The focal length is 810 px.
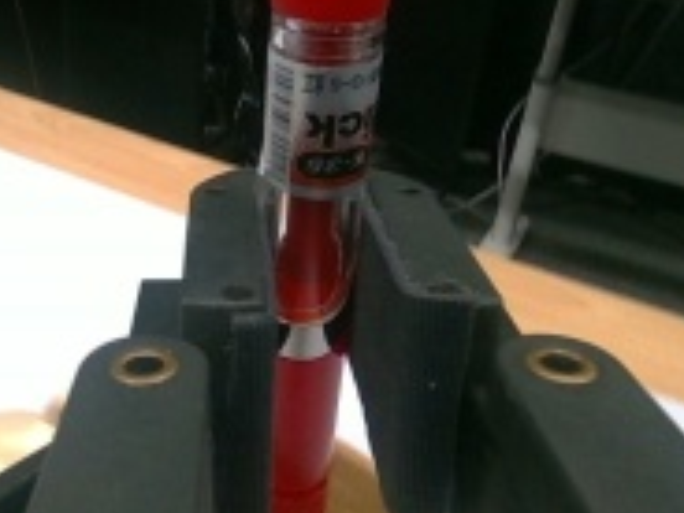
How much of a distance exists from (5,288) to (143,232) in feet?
0.24

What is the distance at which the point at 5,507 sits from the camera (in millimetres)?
61

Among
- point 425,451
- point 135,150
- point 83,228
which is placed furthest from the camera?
point 135,150

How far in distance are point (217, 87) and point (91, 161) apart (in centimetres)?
140.5

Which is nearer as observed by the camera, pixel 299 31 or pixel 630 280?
pixel 299 31

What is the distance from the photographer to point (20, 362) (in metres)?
0.28

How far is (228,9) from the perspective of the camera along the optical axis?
5.976ft

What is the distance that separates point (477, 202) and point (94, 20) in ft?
3.13

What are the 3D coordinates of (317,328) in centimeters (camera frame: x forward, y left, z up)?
(9.1, 0.3, -0.8)

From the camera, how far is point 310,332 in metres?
0.09

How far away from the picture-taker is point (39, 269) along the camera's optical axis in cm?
32.7

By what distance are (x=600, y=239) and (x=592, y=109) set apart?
15.03 inches

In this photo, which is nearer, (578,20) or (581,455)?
(581,455)

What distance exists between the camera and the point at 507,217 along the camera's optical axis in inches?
68.27

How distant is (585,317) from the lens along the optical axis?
0.40m

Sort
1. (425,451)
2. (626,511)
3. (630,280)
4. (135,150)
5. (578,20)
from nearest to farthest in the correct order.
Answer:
1. (626,511)
2. (425,451)
3. (135,150)
4. (578,20)
5. (630,280)

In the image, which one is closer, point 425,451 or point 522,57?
point 425,451

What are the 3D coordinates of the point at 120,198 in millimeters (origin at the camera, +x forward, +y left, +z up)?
(390, 110, 28)

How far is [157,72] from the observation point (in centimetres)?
155.3

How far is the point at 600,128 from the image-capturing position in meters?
1.66

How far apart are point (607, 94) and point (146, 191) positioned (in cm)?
140.6

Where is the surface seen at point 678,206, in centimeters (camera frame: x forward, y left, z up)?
(205.5, -78.9, 12.6)
